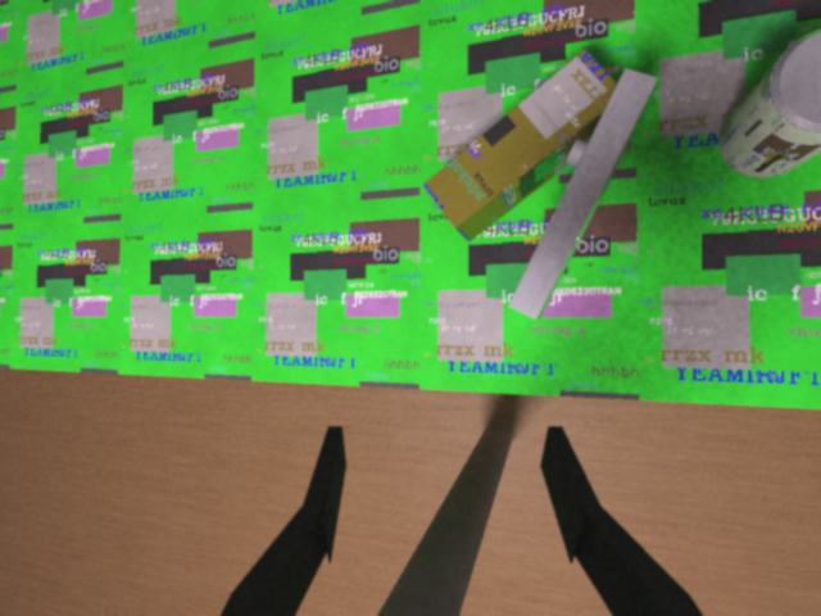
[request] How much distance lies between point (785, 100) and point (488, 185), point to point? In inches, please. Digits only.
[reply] 8.5
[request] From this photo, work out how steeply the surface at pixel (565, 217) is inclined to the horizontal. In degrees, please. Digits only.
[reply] 0
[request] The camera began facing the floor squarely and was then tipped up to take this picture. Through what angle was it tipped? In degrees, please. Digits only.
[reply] 17
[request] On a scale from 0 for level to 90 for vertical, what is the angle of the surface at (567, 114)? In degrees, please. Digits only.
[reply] 0
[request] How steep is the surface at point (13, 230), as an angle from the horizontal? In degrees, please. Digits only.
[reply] 0
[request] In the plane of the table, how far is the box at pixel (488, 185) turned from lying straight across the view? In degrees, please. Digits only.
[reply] 36
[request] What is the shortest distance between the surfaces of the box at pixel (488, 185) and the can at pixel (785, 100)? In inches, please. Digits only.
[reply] 3.6
